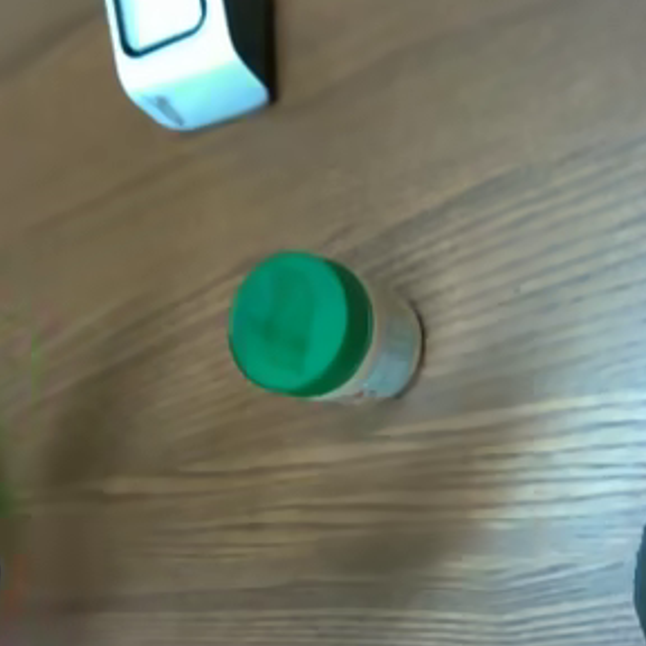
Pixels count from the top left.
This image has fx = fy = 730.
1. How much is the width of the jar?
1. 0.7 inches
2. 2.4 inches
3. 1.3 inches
2.
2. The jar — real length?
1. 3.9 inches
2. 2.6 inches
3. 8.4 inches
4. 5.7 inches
1.
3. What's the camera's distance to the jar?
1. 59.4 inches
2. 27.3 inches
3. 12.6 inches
3.
